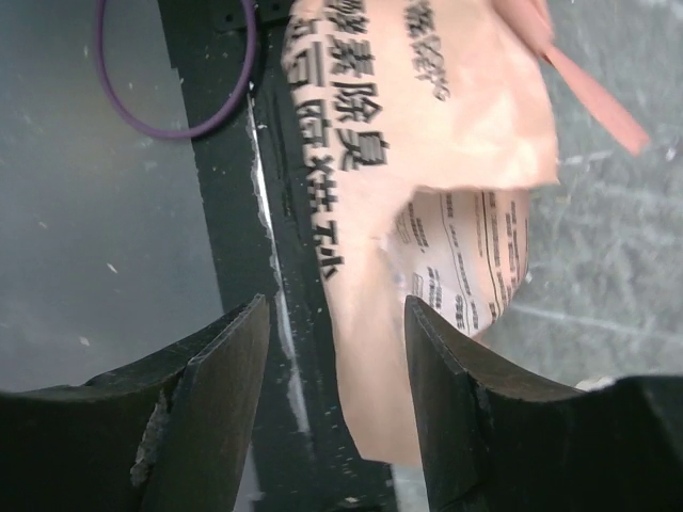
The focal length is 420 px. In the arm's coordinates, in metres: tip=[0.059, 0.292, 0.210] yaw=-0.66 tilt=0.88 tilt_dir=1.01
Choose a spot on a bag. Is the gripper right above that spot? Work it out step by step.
Bag: pixel (421, 96)
Going straight down, the gripper lands at: (350, 294)
Offset right in the image ~ 0.032 m
Offset up in the image ~ 0.097 m
Image right, in the arm's axes = (cos(yaw), sin(yaw)) = (cos(-0.66), sin(-0.66)) = (0.790, -0.613)
Image up, in the arm's axes = (-sin(yaw), cos(yaw)) = (0.613, 0.790)
Move = offset right * image right + offset up * image up = 0.032 * (0.790, -0.613) + 0.097 * (0.613, 0.790) = (0.085, 0.057) m
Target = tip + move = (0.059, 0.292) + (0.085, 0.057) = (0.144, 0.349) m
Distance to move = sqrt(0.085**2 + 0.057**2) = 0.102 m
Lined up (within 0.02 m)? 0.102 >= 0.02, so no
